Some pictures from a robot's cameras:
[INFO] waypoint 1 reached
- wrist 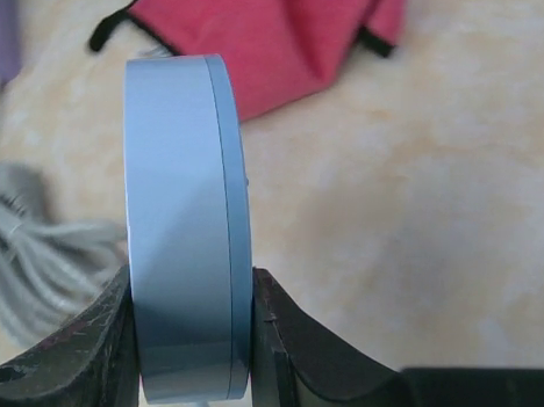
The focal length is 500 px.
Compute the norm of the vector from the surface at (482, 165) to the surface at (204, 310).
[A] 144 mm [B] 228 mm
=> B
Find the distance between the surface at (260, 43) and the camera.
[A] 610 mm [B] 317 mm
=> B
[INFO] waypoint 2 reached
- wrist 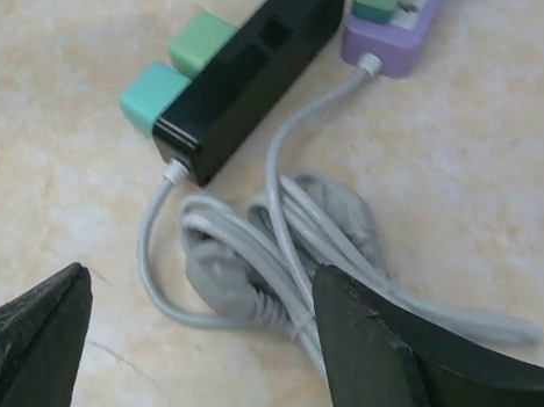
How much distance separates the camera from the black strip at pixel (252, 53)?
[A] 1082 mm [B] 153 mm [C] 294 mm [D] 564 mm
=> C
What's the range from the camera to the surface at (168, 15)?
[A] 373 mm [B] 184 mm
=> A
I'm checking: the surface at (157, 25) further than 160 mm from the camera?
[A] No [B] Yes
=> B
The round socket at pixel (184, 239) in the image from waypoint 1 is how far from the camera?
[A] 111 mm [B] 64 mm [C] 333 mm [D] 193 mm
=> A
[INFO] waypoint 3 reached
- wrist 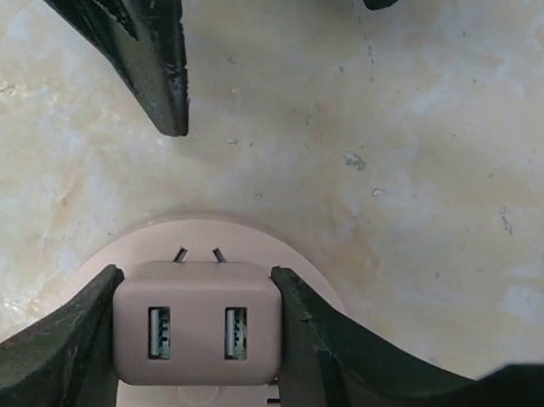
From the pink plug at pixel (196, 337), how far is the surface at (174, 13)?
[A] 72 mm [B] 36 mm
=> A
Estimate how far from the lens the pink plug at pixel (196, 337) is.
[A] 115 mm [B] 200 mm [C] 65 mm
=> A
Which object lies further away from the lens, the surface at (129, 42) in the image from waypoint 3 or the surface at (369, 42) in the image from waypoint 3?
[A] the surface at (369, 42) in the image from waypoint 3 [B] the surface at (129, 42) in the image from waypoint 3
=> A
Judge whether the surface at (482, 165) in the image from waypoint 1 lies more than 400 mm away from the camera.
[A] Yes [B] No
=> B
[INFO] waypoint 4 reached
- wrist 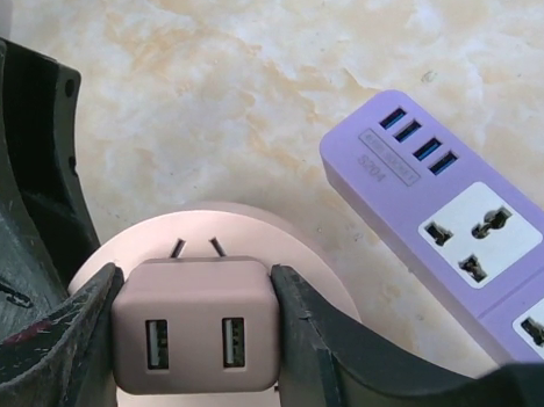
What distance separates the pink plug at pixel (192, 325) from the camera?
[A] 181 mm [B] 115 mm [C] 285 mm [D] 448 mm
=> B
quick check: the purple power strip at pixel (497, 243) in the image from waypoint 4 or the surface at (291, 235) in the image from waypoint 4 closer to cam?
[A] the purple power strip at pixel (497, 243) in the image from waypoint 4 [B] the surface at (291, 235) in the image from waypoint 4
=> B
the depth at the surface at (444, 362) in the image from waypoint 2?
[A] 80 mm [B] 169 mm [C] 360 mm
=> A
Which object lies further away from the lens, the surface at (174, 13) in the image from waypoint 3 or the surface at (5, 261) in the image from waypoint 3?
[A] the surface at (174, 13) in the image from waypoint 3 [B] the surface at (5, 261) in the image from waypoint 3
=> B
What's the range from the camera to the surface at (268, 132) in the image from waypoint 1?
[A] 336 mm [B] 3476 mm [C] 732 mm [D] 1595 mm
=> A
